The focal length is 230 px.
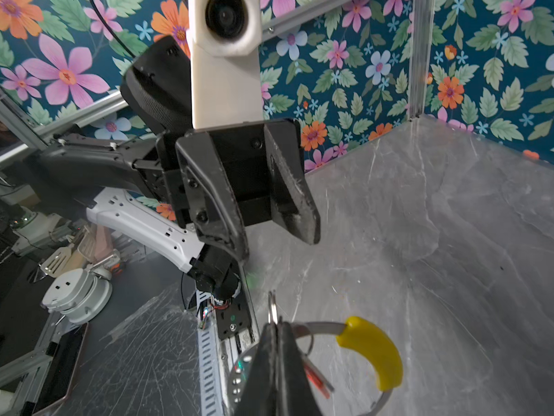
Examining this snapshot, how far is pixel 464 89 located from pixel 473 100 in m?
0.037

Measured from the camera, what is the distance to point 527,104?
526 millimetres

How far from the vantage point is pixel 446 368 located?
35.2 cm

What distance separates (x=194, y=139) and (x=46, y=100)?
0.618m

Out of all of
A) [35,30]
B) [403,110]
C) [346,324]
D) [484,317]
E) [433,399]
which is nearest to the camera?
[346,324]

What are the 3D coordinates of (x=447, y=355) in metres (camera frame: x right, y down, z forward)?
(0.258, 0.210, 0.361)

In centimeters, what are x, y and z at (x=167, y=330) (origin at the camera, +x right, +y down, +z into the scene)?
(-24.7, 25.7, 53.3)

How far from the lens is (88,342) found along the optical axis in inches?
22.74

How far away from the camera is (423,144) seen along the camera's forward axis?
0.681m

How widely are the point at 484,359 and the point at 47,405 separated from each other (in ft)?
2.660

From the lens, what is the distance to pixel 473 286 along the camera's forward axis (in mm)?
410

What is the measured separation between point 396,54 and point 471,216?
508 millimetres

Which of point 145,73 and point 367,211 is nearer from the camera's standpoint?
point 145,73

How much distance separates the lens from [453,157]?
2.013 ft

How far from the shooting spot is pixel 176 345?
19.79 inches

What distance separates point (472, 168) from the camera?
1.875 feet
